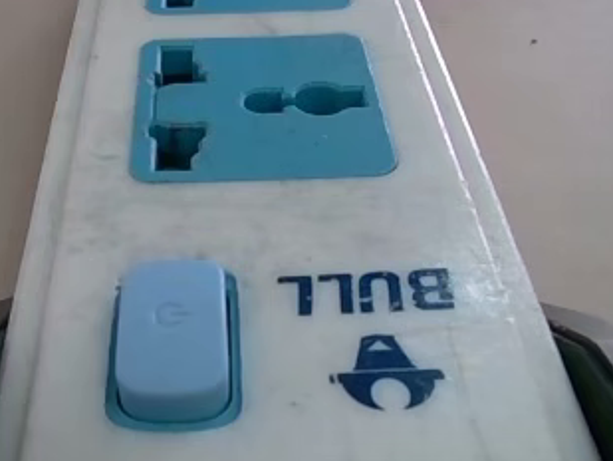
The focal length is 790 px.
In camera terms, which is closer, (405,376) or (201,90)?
(405,376)

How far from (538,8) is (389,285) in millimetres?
143

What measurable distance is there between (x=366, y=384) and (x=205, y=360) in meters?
0.015

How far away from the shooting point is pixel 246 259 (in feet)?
0.276

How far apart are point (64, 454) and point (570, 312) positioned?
5.5cm

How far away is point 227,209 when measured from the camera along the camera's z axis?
0.090 meters

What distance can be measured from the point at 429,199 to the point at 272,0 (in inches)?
2.03

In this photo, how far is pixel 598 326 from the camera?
85mm

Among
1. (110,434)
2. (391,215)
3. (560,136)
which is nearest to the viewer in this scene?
(110,434)

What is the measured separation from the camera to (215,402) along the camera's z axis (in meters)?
0.070

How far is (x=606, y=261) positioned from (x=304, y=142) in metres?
0.073

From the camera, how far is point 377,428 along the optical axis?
0.071 meters

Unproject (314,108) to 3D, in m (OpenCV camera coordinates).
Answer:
(0.001, -0.017, 0.112)

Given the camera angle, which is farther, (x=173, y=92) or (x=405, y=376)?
(x=173, y=92)

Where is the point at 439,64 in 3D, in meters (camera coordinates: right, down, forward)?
(0.018, -0.023, 0.115)

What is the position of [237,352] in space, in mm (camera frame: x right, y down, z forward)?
(-7, 12, 75)

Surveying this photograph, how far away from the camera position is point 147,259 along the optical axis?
0.083 metres

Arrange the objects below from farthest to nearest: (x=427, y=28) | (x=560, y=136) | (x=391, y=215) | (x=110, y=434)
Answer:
(x=560, y=136)
(x=427, y=28)
(x=391, y=215)
(x=110, y=434)

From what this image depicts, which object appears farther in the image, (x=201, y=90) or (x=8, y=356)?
(x=201, y=90)

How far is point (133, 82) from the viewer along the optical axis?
108 mm

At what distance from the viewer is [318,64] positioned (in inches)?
4.44

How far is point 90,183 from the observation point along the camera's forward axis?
9.2cm
